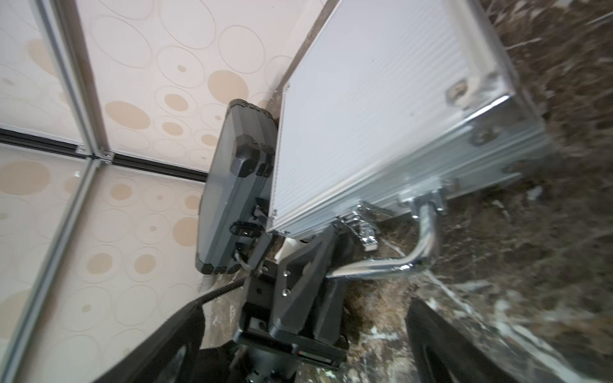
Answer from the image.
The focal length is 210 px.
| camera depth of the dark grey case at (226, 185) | 14 in |
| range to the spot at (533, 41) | 5 in |
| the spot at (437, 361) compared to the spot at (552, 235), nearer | the spot at (437, 361) |
